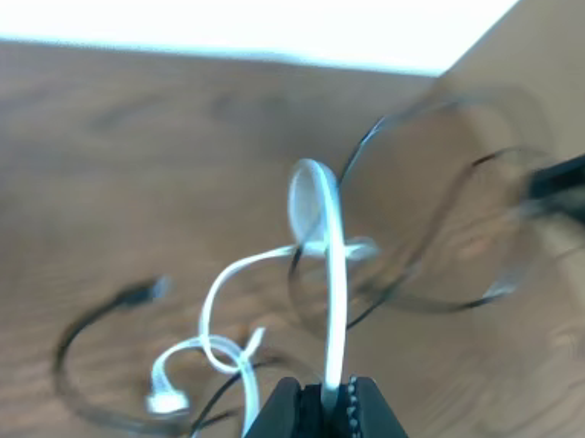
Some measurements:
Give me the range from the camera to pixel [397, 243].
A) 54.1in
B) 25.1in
B) 25.1in
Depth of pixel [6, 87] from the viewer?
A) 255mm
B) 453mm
B) 453mm
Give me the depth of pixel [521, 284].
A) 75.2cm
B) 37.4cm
A) 75.2cm
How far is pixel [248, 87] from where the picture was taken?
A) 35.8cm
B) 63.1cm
B) 63.1cm
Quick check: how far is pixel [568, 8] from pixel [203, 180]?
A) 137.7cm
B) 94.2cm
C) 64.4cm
C) 64.4cm
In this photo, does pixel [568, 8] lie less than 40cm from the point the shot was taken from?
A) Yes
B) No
B) No
